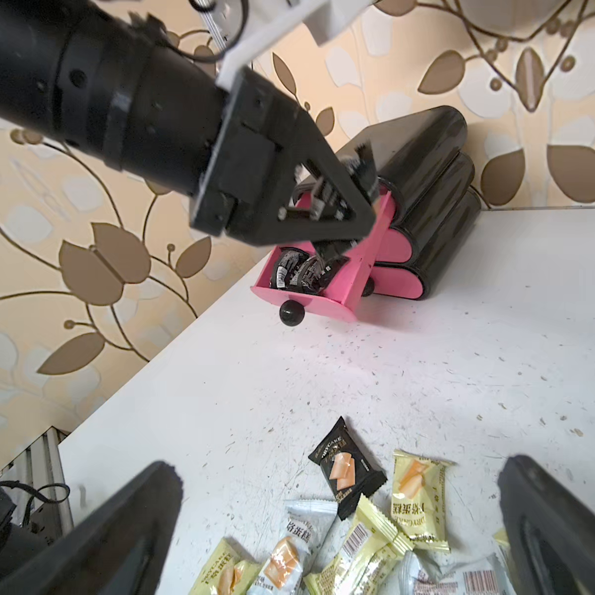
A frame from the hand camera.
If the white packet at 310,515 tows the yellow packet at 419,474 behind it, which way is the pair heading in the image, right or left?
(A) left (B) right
A
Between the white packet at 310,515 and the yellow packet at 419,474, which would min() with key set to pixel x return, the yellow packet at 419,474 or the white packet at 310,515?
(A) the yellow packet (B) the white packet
B
